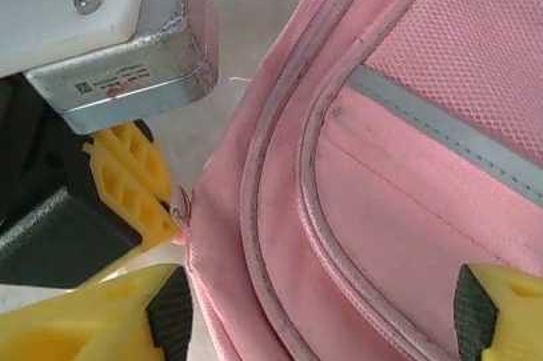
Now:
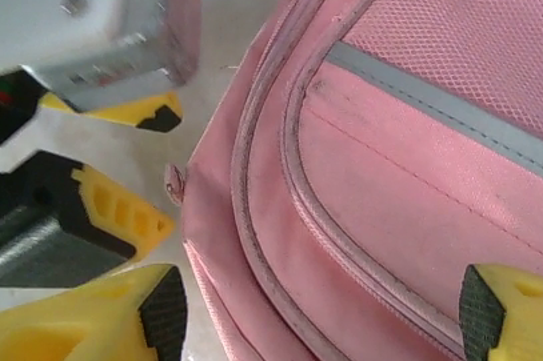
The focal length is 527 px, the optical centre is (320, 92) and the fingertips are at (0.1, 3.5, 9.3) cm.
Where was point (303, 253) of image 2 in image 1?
[315, 289]
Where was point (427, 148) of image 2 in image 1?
[453, 188]
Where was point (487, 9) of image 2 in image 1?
[517, 36]
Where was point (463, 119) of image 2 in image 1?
[492, 159]
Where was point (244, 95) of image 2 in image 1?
[256, 114]
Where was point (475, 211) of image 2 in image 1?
[502, 259]
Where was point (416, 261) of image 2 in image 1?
[438, 310]
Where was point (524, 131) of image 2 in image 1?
out of view
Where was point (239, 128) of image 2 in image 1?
[250, 150]
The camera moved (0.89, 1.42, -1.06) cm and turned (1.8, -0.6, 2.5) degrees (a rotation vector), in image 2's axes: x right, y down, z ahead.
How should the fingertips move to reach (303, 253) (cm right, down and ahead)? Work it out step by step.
In image 1: (315, 289)
Lens distortion: small
Without the rotation = (315, 289) rotated by (-1.8, 0.6, -2.5) degrees = (330, 308)
Parallax in y = 308 - 253 = 55 px
Pixels from centre = 308 - 92 = 216 px
Depth = (focal length · move down - pixels from centre · move ahead) / parallax = (527 · 1.42 - 216 · (-1.06)) / 55 = (748.34 - (-228.96)) / 55 = 977.3 / 55 = 17.8 cm
Right of the camera = (x - centre x) · depth / focal length = (303 - 320) · 17.8 / 527 = -0.6 cm
Down from the camera = (y - centre y) · depth / focal length = (253 - 92) · 17.8 / 527 = 5.4 cm
From the fingertips = (right, down, depth) - fingertips = (-0.6, 5.4, 17.8) - (0.1, 3.5, 9.3) = (-0.7, 1.9, 8.5) cm
Would closing now pinch that exact spot? no
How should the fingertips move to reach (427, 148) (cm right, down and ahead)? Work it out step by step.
In image 1: (453, 188)
Lens distortion: small
Without the rotation = (453, 188) rotated by (-1.8, 0.6, -2.5) degrees = (464, 199)
Parallax in y = 199 - 148 = 51 px
Pixels from centre = 199 - 92 = 107 px
Depth = (focal length · move down - pixels from centre · move ahead) / parallax = (527 · 1.42 - 107 · (-1.06)) / 51 = (748.34 - (-113.42)) / 51 = 861.76 / 51 = 16.9 cm
Right of the camera = (x - centre x) · depth / focal length = (427 - 320) · 16.9 / 527 = 3.4 cm
Down from the camera = (y - centre y) · depth / focal length = (148 - 92) · 16.9 / 527 = 1.8 cm
From the fingertips = (right, down, depth) - fingertips = (3.4, 1.8, 16.9) - (0.1, 3.5, 9.3) = (3.3, -1.7, 7.6) cm
Would closing now pinch that exact spot? no
